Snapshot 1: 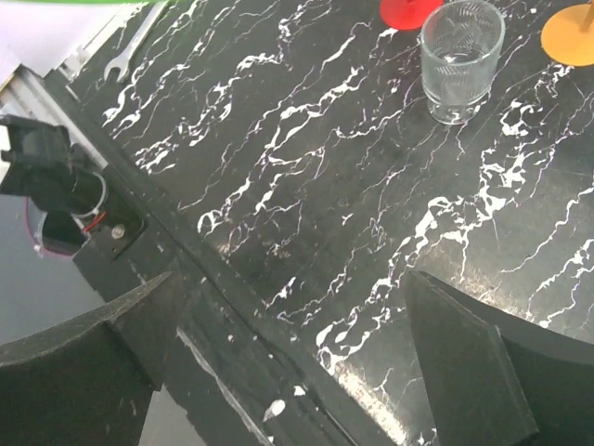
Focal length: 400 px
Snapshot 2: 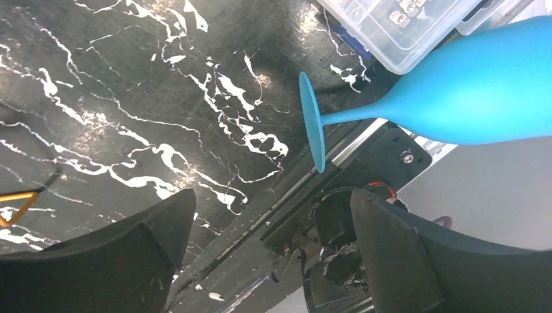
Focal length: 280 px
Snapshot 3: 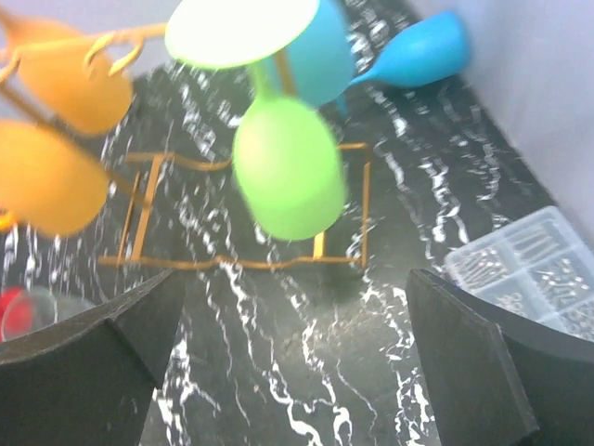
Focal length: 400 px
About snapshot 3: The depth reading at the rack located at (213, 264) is 53.1 cm.
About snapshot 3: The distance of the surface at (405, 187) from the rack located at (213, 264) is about 27.1 cm.
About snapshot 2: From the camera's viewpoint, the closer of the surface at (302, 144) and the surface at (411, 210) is the surface at (302, 144).
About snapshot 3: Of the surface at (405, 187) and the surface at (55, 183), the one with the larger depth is the surface at (405, 187).
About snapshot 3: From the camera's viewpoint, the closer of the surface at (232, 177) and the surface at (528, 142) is the surface at (528, 142).
